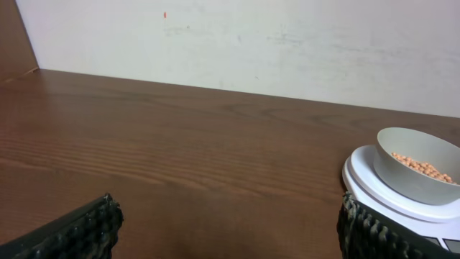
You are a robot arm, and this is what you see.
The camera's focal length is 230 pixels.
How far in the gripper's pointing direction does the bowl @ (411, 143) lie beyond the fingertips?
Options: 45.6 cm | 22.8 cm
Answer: 22.8 cm
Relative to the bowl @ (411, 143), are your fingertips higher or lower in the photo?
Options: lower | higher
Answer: lower
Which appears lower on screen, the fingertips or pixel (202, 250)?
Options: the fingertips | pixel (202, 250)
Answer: pixel (202, 250)
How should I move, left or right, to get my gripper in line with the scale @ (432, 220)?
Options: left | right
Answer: right
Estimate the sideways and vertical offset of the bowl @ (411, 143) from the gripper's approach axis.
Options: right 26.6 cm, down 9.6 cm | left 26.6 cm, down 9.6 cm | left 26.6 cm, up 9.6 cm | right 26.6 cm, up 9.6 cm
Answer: right 26.6 cm, down 9.6 cm
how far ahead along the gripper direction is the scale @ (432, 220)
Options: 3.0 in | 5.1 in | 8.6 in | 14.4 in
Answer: 5.1 in
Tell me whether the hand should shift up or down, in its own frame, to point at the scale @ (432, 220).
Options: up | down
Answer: down
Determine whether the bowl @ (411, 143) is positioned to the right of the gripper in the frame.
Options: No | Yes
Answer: Yes
